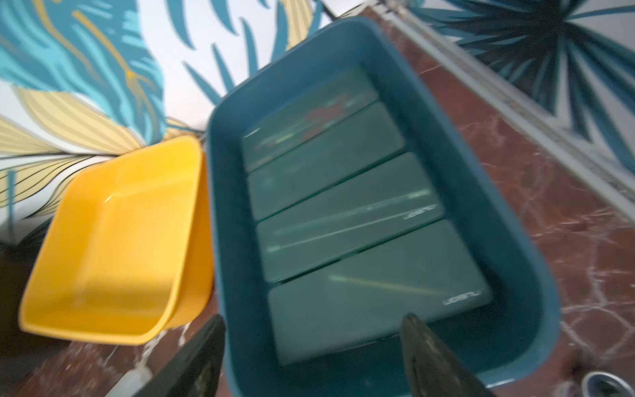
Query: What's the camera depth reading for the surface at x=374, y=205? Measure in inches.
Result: Estimated at 9.7 inches.
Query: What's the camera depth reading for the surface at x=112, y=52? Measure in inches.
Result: Estimated at 12.5 inches.
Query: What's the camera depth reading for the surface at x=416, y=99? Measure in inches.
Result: Estimated at 8.9 inches.
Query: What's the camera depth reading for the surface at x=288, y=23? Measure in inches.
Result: Estimated at 15.2 inches.
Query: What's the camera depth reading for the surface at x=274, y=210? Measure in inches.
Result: Estimated at 11.5 inches.
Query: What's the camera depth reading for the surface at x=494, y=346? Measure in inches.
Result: Estimated at 6.1 inches.
